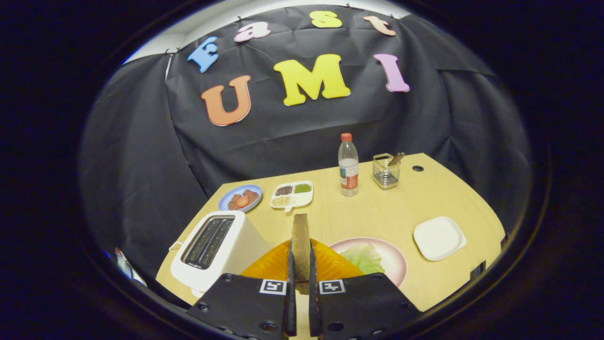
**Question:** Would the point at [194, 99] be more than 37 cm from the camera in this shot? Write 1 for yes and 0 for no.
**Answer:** 1

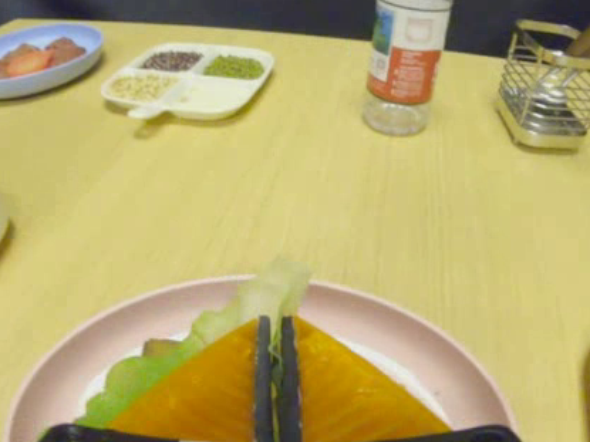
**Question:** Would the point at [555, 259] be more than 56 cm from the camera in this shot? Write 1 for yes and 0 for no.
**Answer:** 0

